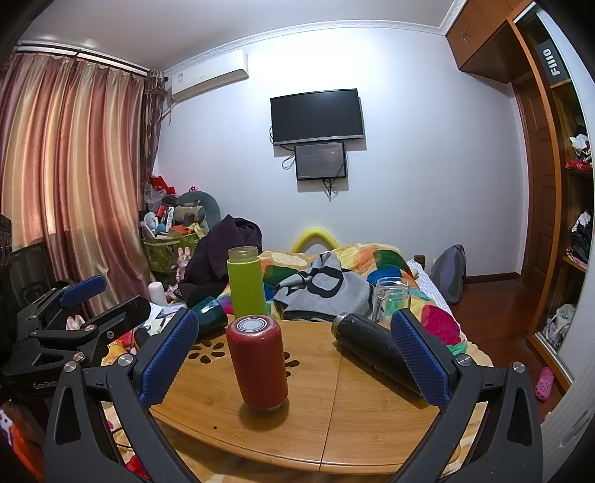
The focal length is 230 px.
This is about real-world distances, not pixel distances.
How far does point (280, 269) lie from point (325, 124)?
1283 mm

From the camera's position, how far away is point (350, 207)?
1828 mm

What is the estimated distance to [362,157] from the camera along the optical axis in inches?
66.90

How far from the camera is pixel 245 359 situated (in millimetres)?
215

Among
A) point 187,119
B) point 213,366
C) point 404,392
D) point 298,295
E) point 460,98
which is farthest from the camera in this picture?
point 187,119

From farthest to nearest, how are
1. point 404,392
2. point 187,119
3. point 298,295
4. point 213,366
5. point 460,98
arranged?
point 187,119, point 460,98, point 298,295, point 213,366, point 404,392

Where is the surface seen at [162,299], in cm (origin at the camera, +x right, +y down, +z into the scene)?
(-67.8, 27.4, 104.2)

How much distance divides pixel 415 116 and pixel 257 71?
1475mm

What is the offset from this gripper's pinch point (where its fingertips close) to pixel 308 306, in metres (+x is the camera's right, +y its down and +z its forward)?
(0.042, 0.124, 0.473)

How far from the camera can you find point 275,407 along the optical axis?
0.233 meters

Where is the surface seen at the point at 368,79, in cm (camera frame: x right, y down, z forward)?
(64.9, -142.3, 149.0)

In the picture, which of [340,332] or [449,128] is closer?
[340,332]

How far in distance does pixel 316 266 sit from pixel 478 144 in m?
1.932

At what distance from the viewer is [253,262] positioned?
1.284 ft

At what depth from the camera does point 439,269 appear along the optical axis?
5.225 feet

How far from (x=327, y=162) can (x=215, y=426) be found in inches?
70.54

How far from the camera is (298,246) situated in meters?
1.985

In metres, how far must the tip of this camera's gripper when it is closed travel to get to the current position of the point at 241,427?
0.212

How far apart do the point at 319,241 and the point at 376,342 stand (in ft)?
5.429

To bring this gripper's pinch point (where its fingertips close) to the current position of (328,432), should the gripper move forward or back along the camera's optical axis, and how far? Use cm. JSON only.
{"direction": "forward", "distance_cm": 7.3}

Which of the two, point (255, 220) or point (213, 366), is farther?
point (255, 220)

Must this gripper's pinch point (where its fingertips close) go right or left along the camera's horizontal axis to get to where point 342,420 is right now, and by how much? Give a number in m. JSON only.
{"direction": "right", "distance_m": 0.061}

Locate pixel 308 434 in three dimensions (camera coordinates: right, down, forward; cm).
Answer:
(1.9, 21.9, 20.2)

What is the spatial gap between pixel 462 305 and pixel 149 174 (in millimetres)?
3160

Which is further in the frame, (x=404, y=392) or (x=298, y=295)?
(x=298, y=295)

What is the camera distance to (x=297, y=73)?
1609 millimetres

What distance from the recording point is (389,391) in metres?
0.256
